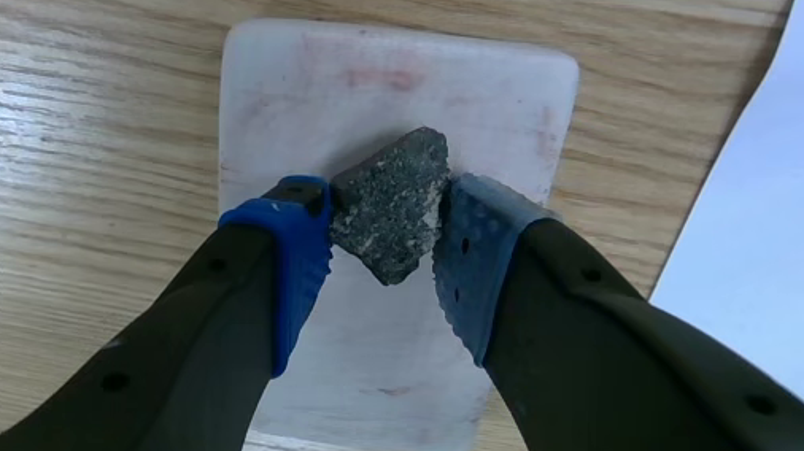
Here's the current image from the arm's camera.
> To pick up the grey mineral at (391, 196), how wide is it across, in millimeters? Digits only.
22
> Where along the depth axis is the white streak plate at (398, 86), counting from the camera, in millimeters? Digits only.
113
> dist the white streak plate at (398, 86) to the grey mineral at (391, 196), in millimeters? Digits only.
25
